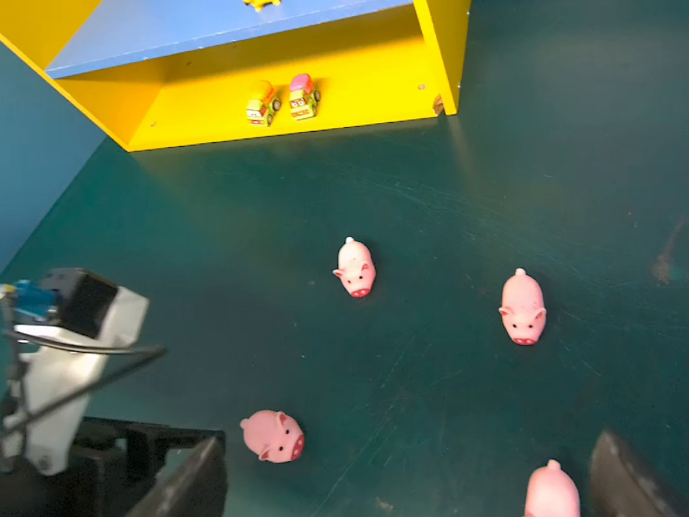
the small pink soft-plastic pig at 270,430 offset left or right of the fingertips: Left by 99 millimeters.
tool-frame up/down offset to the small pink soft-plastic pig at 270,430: Down by 202 millimeters.
